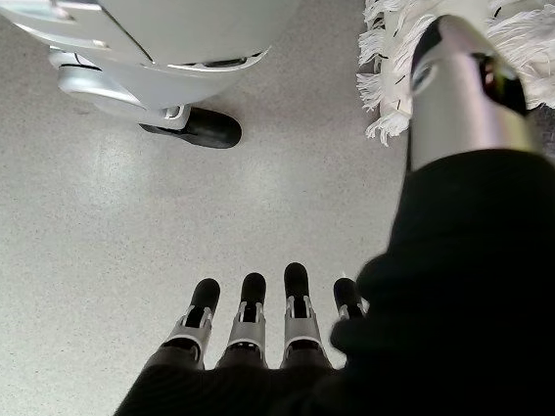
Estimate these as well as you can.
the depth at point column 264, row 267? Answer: 66 cm
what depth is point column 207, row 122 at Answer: 56 cm
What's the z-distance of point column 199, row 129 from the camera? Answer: 56 cm
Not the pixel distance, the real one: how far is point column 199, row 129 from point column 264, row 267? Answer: 32 cm
